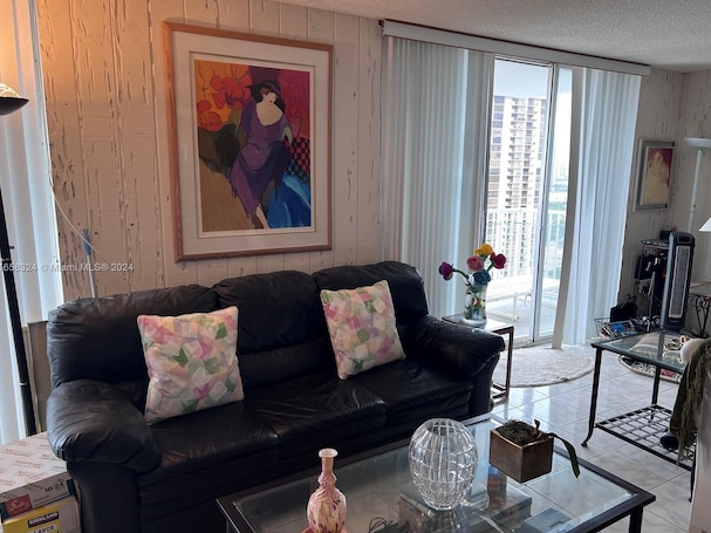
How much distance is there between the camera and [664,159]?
521 cm

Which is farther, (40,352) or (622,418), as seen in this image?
(622,418)

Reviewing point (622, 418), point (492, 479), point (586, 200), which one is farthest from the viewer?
point (586, 200)

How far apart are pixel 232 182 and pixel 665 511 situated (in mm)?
2708

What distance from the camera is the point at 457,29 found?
3.50m

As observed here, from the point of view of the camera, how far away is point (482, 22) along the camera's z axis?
3.32 meters

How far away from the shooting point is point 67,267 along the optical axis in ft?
8.68

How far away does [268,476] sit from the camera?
228cm

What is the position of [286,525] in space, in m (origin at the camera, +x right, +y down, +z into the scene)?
(-0.23, 0.85, 1.75)

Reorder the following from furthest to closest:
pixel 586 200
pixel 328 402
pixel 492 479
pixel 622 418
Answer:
pixel 586 200, pixel 622 418, pixel 328 402, pixel 492 479

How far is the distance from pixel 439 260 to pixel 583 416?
1.40m

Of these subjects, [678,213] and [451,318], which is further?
[678,213]

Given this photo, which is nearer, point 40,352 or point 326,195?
point 40,352

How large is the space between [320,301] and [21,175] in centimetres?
157

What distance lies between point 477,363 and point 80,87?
7.95 ft

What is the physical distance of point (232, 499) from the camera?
1823mm

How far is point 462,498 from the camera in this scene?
1.86 metres

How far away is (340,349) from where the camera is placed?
2845mm

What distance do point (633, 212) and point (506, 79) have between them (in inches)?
75.0

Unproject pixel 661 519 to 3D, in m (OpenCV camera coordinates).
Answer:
(1.38, 1.14, 2.40)

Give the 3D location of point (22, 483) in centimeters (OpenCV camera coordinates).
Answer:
(-121, 79, 195)

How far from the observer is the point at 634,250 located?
5.24 m

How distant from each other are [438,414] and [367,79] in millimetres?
2076
